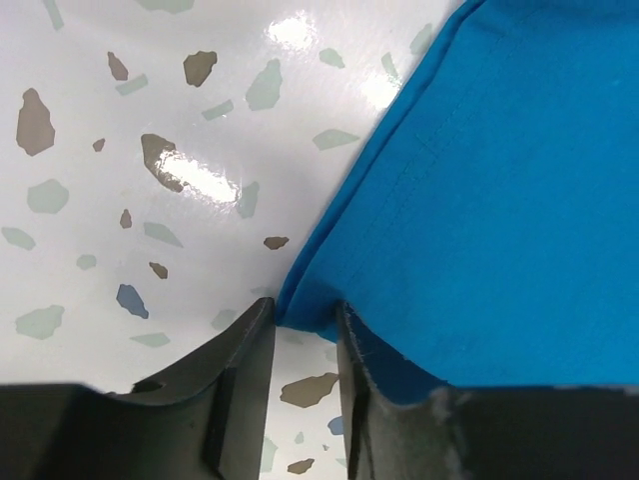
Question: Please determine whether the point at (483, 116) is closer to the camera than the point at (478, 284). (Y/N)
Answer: Y

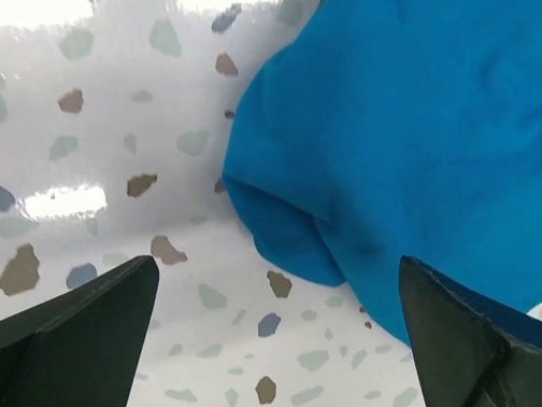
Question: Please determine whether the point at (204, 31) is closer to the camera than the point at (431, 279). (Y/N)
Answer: N

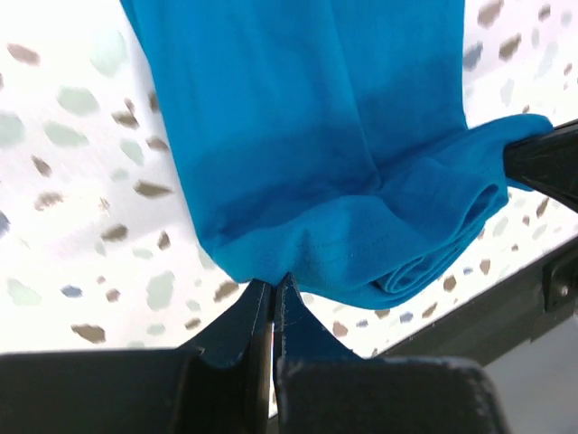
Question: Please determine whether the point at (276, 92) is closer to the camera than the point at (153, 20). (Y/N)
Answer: N

